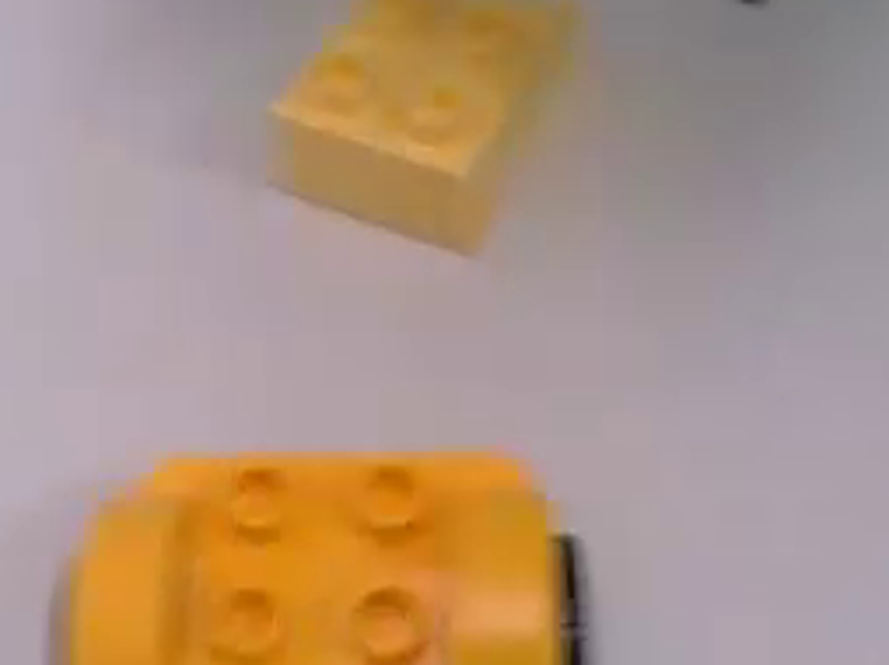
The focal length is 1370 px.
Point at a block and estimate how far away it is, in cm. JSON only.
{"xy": [404, 124], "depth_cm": 20.0}
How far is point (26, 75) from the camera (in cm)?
24.1
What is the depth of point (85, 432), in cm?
20.3
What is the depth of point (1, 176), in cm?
23.0
